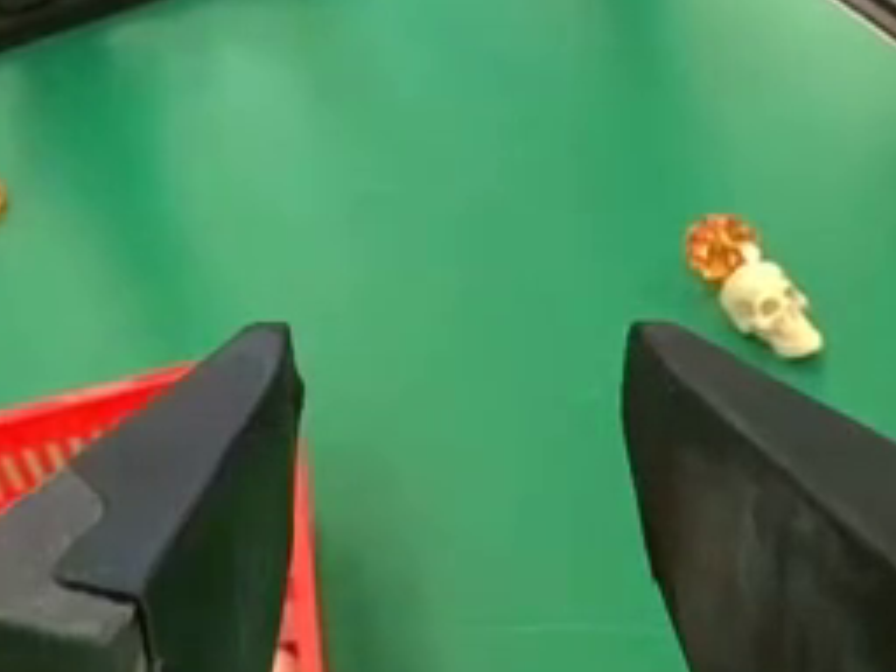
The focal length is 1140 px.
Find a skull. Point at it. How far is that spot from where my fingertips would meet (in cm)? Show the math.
Where the fingertips would meet: pixel (459, 381), depth: about 11.0 cm
Skull: pixel (768, 309), depth: about 33.8 cm
Forward = object depth - fingertip depth = 33.8 - 11.0 = 22.8 cm
Right of the fingertips: about 11.3 cm
Down from the fingertips: about 1.9 cm
Straight-line distance = sqrt(forward^2 + right^2 + down^2) = sqrt(22.8^2 + 11.3^2 + 1.9^2) = 25.5 cm
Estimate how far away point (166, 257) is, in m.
0.45
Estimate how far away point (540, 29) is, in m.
0.52
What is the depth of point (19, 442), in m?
0.32
